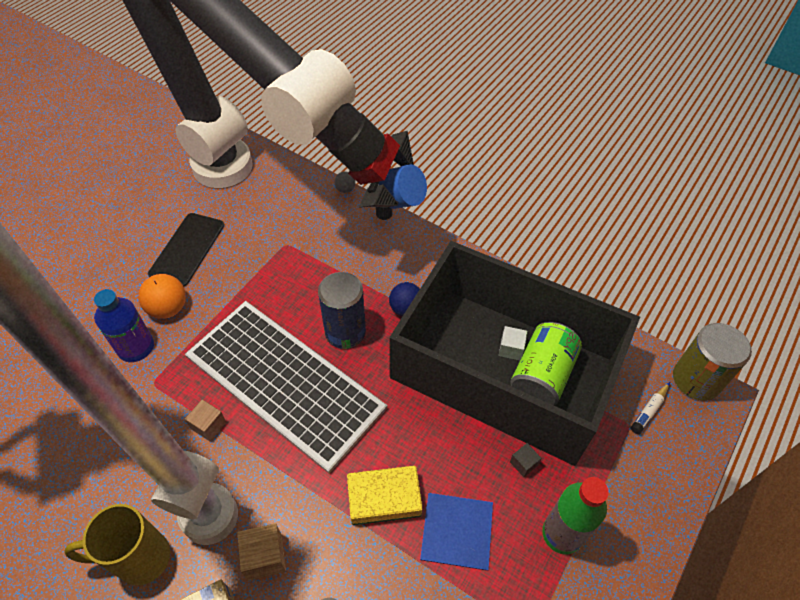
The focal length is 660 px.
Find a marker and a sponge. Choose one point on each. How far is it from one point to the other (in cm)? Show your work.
Marker: pixel (649, 410), depth ≈ 96.7 cm
Sponge: pixel (384, 495), depth ≈ 87.6 cm
Difference in the image plane ≈ 40.1 cm
Depth difference = 96.7 − 87.6 = 9.1 cm
Straight-line distance = √(difference in the image plane² + depth difference²) = √(40.1² + 9.1²) = 41.1 cm
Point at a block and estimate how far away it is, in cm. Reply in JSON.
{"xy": [512, 343], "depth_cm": 100.6}
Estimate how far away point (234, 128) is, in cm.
118.4
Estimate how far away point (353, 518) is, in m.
0.86
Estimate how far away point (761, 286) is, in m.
2.02
